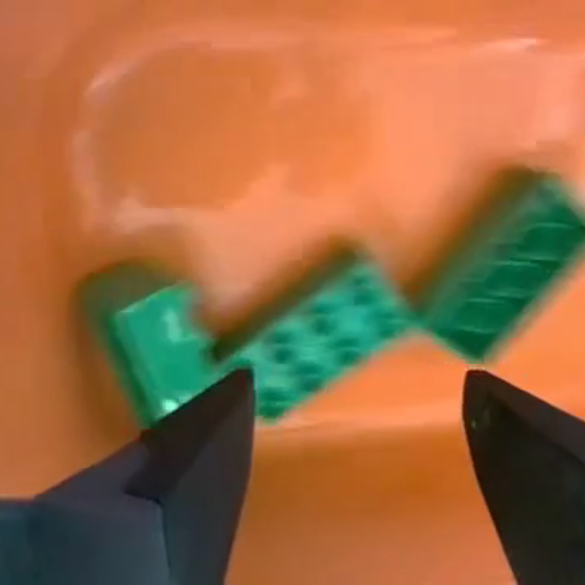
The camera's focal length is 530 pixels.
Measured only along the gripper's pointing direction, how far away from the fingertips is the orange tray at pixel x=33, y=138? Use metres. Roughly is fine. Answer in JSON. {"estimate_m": 0.08}
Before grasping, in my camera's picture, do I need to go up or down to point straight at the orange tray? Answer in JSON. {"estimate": "up"}
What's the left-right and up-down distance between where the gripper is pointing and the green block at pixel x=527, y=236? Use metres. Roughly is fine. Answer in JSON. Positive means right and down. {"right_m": 0.07, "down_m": -0.01}
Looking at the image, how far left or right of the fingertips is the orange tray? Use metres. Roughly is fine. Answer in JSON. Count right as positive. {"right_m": -0.10}
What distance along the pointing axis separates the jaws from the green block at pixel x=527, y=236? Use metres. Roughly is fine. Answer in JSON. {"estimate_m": 0.10}
